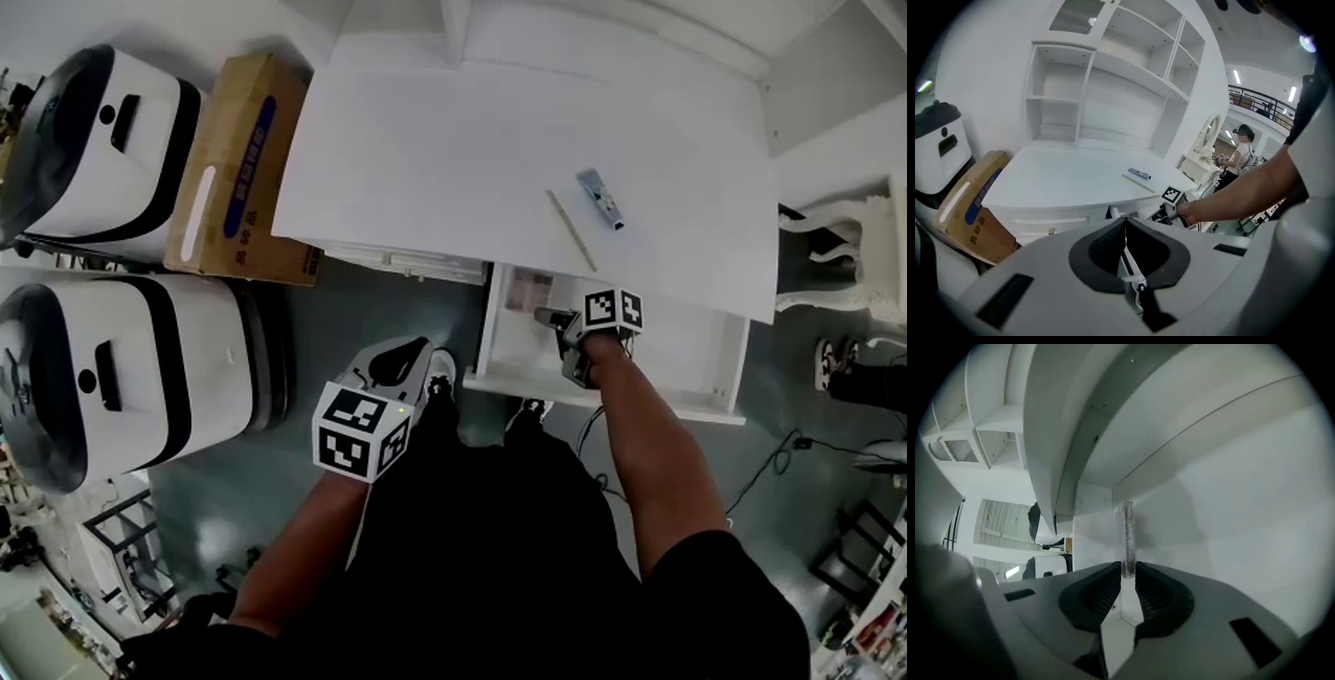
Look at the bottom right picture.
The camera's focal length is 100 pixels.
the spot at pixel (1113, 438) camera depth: 11.6 centimeters
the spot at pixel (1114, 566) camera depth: 9.8 centimeters
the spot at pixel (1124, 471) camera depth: 18.1 centimeters
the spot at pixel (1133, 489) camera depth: 16.9 centimeters
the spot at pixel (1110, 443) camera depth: 12.2 centimeters
